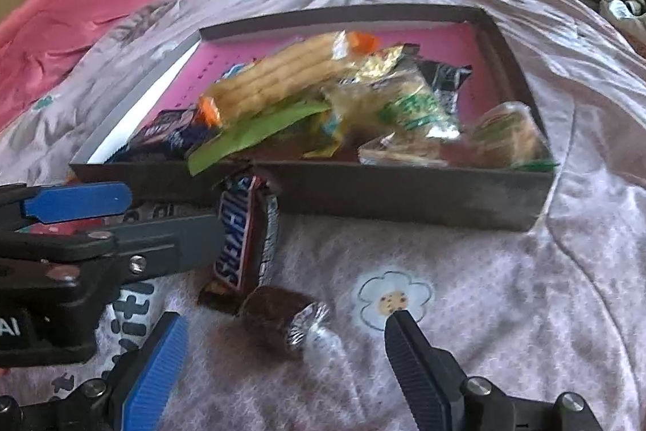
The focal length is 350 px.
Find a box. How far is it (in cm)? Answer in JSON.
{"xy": [461, 198], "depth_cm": 14.3}
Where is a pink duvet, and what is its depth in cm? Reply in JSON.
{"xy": [37, 44], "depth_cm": 52.2}
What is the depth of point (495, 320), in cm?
12.5
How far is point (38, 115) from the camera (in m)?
0.374
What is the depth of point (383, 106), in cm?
15.5
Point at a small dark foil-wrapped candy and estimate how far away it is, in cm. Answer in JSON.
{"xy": [278, 316], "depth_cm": 13.2}
